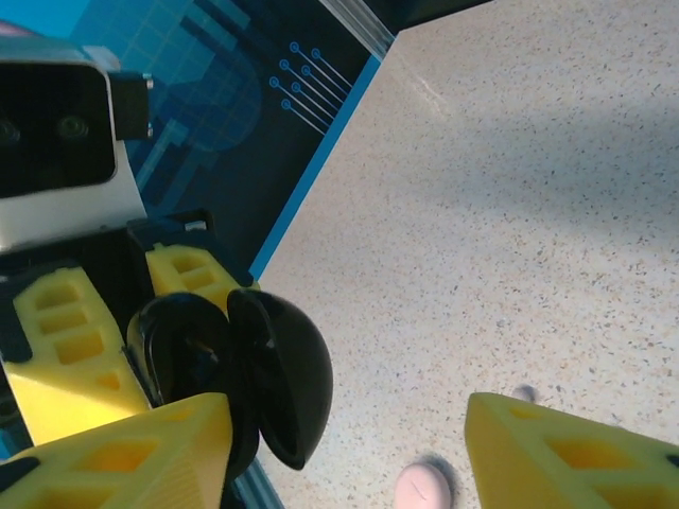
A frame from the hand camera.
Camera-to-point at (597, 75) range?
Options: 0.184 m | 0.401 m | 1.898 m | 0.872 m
0.401 m
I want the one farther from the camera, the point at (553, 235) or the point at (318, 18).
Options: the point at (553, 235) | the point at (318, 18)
the point at (318, 18)
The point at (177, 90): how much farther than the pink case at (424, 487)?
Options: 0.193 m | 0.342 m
0.342 m
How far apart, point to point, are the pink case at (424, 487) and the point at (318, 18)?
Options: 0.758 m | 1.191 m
0.758 m
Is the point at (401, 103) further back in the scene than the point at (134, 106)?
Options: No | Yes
Yes
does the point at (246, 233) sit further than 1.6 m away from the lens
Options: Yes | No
No
